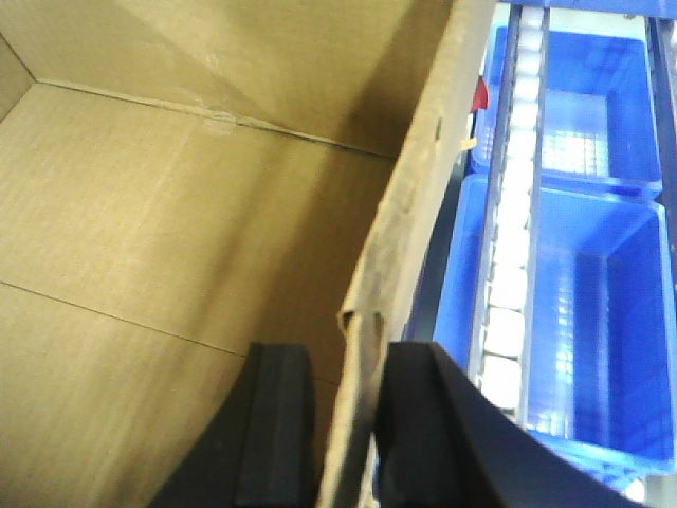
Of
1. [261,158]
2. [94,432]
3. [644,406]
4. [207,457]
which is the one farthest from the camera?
[644,406]

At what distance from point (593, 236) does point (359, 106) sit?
0.73 meters

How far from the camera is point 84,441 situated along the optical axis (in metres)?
0.28

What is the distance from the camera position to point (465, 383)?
0.309 ft

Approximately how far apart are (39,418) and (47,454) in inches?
0.79

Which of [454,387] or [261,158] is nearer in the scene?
[454,387]

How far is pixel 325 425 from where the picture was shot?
0.809ft

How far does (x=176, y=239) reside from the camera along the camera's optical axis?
332mm

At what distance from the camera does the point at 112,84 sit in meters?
0.38

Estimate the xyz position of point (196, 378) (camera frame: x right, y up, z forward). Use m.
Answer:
(-0.079, -0.080, 0.293)

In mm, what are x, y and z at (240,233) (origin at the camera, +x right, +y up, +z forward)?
(-62, 1, 332)

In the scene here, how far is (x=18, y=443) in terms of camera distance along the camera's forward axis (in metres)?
0.28

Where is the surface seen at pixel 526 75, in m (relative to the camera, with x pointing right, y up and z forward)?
(0.182, 0.155, 0.516)

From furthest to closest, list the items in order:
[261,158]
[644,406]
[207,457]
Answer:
[644,406] → [261,158] → [207,457]

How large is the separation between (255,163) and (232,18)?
0.313 feet

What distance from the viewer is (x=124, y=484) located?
0.27m

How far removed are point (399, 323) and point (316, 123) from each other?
0.791 feet

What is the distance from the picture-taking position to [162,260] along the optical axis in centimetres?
32.6

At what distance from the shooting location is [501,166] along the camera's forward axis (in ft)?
1.49

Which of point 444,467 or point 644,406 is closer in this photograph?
point 444,467

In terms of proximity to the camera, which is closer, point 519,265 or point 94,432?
point 94,432

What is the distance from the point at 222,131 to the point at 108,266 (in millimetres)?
117

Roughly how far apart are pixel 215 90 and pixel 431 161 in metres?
0.25
